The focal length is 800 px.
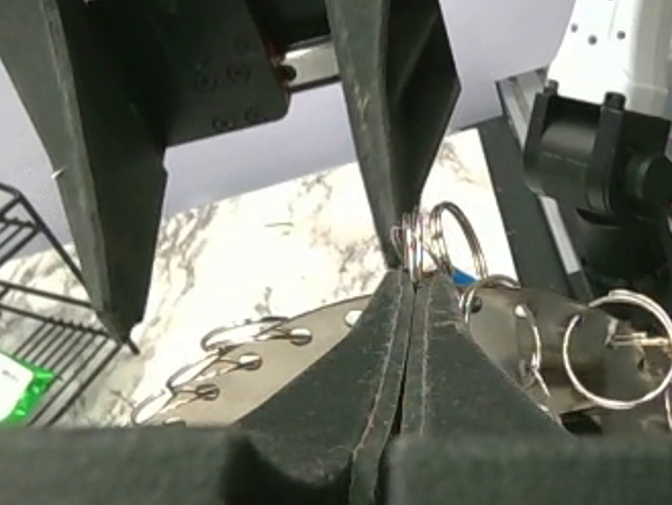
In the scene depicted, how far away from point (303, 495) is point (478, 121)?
808 mm

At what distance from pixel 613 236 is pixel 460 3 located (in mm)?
337

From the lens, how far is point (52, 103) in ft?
0.617

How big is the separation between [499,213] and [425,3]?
474 mm

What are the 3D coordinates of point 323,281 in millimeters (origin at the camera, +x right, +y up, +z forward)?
(-8, -23, 675)

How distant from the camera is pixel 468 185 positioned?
70.6 centimetres

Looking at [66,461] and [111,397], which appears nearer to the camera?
[66,461]

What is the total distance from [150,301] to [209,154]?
0.183 m

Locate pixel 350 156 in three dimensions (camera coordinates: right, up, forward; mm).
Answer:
(16, 101, 841)

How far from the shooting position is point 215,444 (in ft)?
0.127

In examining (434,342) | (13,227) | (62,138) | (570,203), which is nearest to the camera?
(434,342)

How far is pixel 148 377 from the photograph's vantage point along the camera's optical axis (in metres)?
0.661

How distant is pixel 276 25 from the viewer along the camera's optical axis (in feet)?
0.737

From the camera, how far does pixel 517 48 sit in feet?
2.556

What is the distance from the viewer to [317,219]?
0.745m

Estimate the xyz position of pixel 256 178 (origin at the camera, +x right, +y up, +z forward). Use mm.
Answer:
(-82, 79, 863)

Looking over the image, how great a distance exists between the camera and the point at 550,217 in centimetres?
63.9

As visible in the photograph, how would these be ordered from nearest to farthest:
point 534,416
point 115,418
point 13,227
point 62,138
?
point 534,416, point 62,138, point 115,418, point 13,227

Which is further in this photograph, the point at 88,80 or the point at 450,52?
the point at 450,52

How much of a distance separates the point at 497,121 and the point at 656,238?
298mm

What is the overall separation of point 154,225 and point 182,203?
2.222 feet

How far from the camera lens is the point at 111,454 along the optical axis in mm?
36

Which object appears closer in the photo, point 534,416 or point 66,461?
point 66,461
